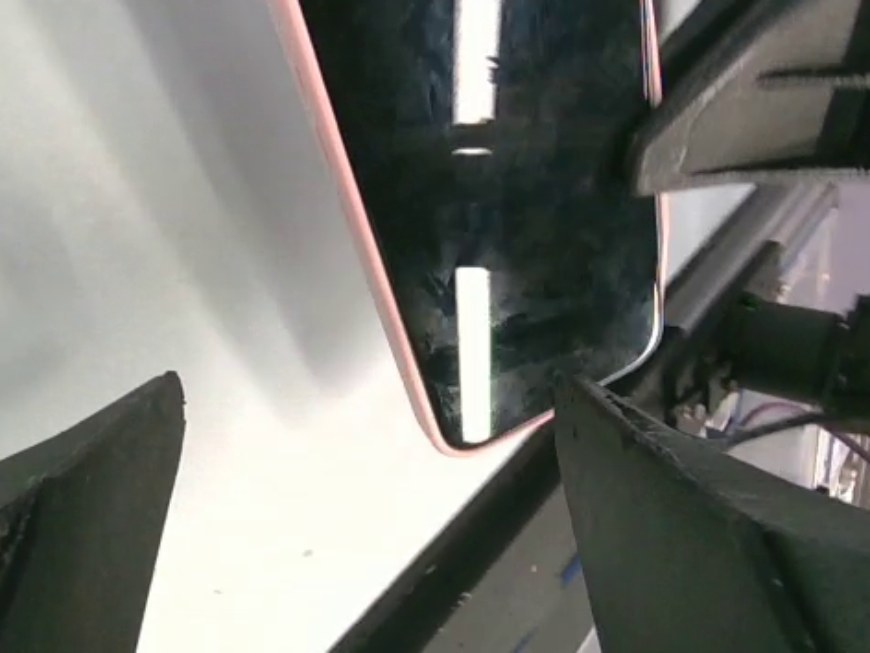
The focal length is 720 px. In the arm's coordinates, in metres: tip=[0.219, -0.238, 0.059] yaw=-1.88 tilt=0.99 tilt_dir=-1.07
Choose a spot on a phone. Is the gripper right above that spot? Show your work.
Phone: at (463, 4)
Going straight down, the gripper lands at: (205, 338)
Error right in the image ~ 0.016 m
Error up in the image ~ 0.075 m
Image right, in the arm's axes = (cos(yaw), sin(yaw)) = (cos(-1.88), sin(-1.88)) = (-0.304, -0.953)
Image up, in the arm's axes = (-sin(yaw), cos(yaw)) = (0.953, -0.304)
Move = error right * image right + error up * image up = 0.016 * (-0.304, -0.953) + 0.075 * (0.953, -0.304) = (0.067, -0.038) m
New position = tip + move = (0.219, -0.238) + (0.067, -0.038) = (0.286, -0.276) m
Distance to move = sqrt(0.067**2 + (-0.038)**2) = 0.077 m
Lined up (within 0.02 m)? 0.077 >= 0.02, so no
